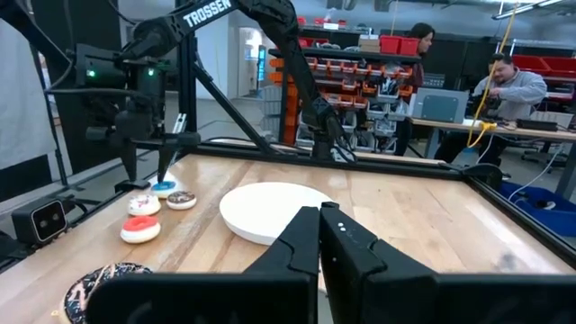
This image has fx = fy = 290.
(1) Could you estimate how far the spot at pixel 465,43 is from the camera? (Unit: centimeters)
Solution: approx. 358.8 cm
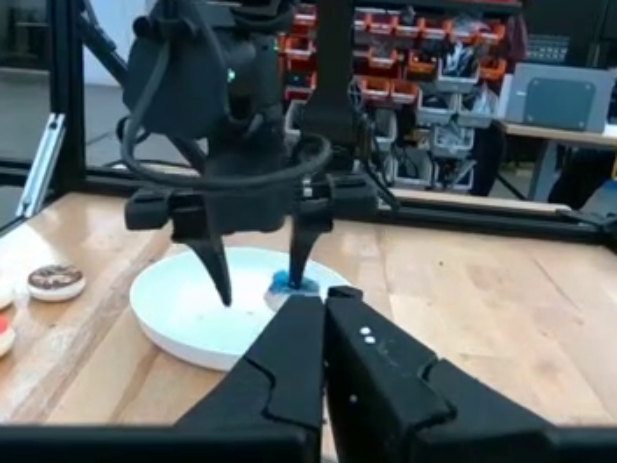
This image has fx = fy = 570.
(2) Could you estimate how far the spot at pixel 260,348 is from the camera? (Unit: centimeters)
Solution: approx. 7.8 cm
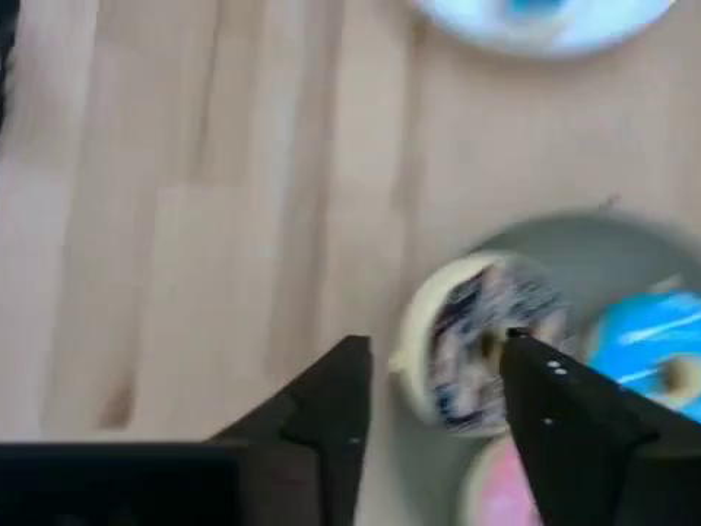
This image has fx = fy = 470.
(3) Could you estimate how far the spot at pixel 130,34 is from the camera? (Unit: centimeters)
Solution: approx. 27.1 cm
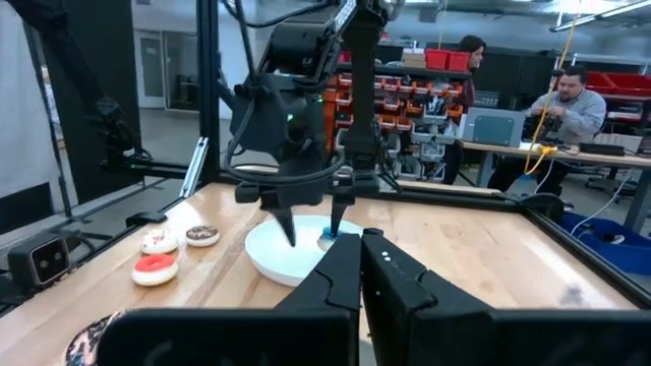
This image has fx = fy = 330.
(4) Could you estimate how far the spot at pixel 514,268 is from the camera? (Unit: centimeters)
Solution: approx. 49.6 cm
